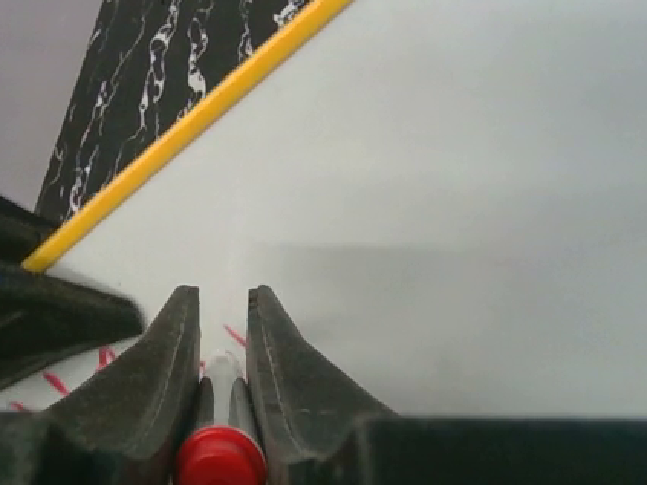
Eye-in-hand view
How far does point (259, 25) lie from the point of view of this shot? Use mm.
approximately 530 millimeters
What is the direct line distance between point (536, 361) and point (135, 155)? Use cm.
approximately 43.6 centimeters
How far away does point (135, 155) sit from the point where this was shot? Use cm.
approximately 57.2 centimeters
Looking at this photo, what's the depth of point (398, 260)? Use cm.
approximately 20.2 centimeters
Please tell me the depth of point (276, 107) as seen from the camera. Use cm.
approximately 17.5 centimeters
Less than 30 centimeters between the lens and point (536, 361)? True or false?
true
